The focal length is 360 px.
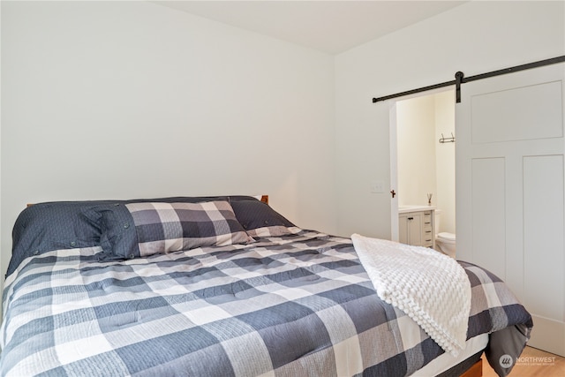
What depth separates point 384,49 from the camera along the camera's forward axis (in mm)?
3297

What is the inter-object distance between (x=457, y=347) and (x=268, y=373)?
78cm

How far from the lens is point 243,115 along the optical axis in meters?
3.10

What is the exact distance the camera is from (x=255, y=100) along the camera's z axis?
317cm

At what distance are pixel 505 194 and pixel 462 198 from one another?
1.01ft

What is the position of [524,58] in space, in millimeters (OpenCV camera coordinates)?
(1615, -865, 2396)

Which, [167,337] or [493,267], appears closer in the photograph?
[167,337]

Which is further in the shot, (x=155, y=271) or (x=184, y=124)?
(x=184, y=124)

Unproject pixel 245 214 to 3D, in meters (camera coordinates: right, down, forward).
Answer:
(-0.25, 0.18, 2.48)

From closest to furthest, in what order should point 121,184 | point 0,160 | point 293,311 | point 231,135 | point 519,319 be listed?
point 293,311
point 519,319
point 0,160
point 121,184
point 231,135

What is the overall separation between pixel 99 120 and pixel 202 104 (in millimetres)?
773

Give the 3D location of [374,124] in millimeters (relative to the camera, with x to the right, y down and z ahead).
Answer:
(881, -607, 3436)

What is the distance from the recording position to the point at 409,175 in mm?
4441

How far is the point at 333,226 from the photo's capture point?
12.4 feet

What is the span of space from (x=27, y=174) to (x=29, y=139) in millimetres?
215

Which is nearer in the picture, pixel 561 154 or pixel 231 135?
pixel 561 154

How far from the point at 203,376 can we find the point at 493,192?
2.47 meters

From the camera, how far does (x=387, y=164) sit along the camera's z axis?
334 cm

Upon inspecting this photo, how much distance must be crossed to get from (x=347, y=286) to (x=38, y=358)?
884 mm

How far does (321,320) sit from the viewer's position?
3.31ft

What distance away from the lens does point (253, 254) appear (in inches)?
70.2

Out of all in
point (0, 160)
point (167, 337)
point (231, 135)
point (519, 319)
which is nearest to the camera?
point (167, 337)

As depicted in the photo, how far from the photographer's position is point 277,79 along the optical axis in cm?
332
